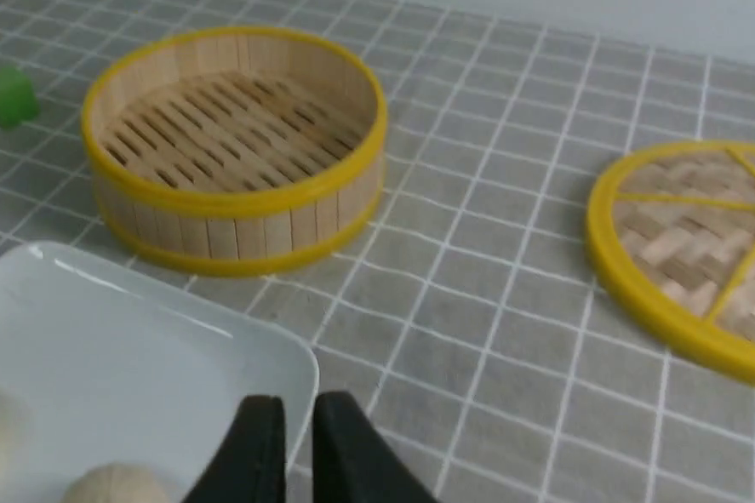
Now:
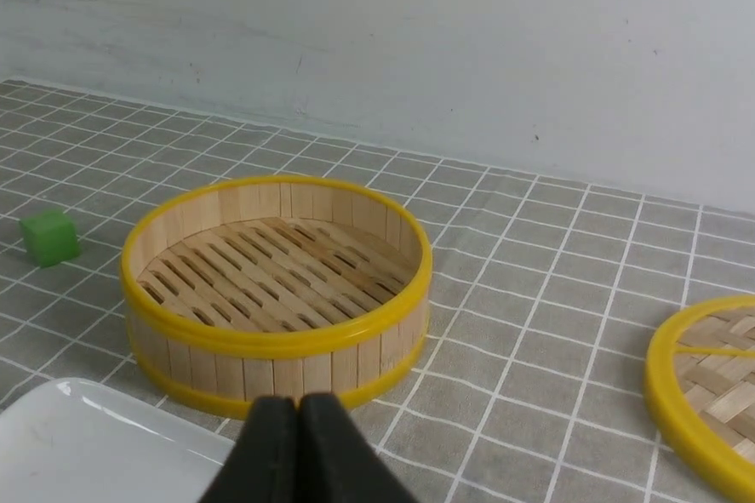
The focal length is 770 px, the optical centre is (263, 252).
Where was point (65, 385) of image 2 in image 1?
[36, 248]
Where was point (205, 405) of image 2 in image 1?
[173, 264]
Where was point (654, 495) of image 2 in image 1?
[586, 334]
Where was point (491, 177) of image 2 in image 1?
[450, 20]
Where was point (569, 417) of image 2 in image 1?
[512, 264]
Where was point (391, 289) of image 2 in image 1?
[349, 145]
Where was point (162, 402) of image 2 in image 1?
[131, 261]
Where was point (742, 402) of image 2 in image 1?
[672, 246]
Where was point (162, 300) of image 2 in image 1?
[125, 161]
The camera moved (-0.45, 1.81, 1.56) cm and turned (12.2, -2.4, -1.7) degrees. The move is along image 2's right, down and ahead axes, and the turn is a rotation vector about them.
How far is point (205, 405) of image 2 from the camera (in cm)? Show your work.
Same point in image 1: (173, 264)
Lens distortion: small
Corrected for the turn = (173, 264) rotated by (-12.2, 2.4, 1.7) degrees = (201, 428)
Parallax in y = 428 - 405 = 23 px
Pixels from centre = 428 - 252 = 176 px
Depth = (focal length * move down - pixels from centre * move ahead) / parallax = (770 * 1.81 - 176 * 1.56) / 23 = (1393.7 - 274.56) / 23 = 1119.14 / 23 = 48.7 cm
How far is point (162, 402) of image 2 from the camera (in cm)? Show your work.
Same point in image 1: (131, 261)
Lens distortion: small
Corrected for the turn = (131, 261) rotated by (-12.2, 2.4, 1.7) degrees = (159, 424)
Parallax in y = 424 - 402 = 22 px
Pixels from centre = 424 - 252 = 172 px
Depth = (focal length * move down - pixels from centre * move ahead) / parallax = (770 * 1.81 - 172 * 1.56) / 22 = (1393.7 - 268.32) / 22 = 1125.38 / 22 = 51.2 cm
